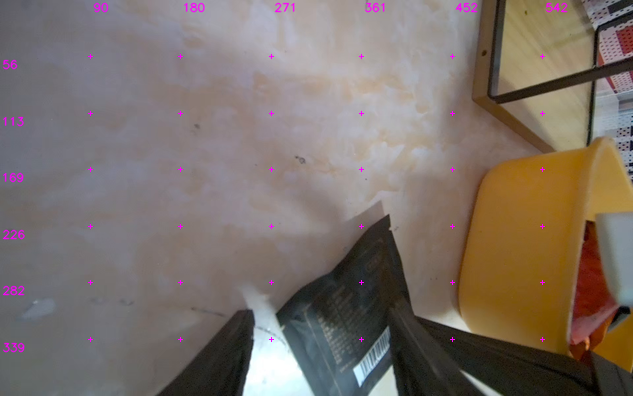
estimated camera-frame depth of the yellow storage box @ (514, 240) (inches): 5.7
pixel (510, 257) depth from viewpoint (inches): 5.7
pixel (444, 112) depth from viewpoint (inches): 6.5
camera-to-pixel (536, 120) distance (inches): 8.9
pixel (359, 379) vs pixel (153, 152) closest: pixel (153, 152)
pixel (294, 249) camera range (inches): 4.2
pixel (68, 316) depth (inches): 2.8
